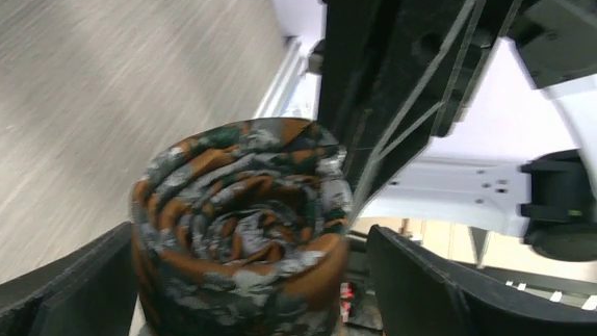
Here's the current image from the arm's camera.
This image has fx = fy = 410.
### does the spot at <243, 269> fall within 2.3 cm of gripper tips
No

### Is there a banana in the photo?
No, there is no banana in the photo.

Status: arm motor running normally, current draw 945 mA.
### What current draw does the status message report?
The status message reports a current draw of 945 mA.

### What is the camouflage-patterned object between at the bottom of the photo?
It is between two dark gripper fingers.

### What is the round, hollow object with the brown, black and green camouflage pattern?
It looks like a rolled-up piece of camouflage fabric or tape.

